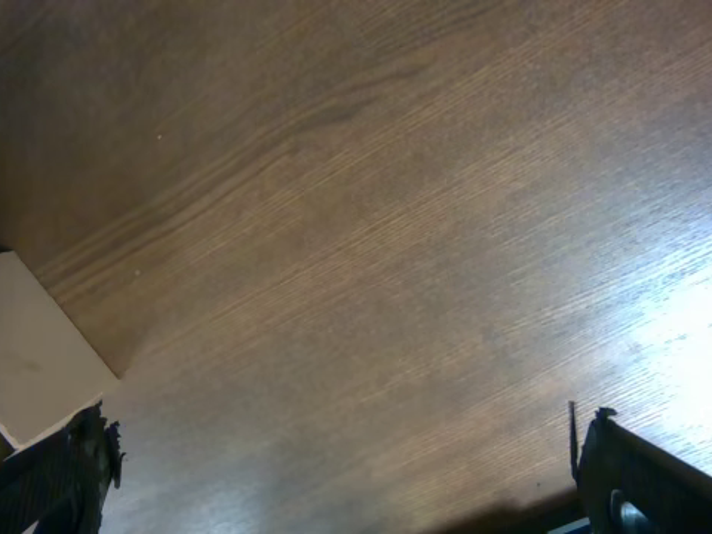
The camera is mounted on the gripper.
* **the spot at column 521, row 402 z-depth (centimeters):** 34.6
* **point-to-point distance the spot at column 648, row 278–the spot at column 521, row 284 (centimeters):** 8.1
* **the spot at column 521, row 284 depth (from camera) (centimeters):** 33.0
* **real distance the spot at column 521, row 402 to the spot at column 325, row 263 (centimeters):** 17.2
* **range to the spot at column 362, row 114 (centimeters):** 32.1
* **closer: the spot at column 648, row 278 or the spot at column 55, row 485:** spot at column 55, row 485
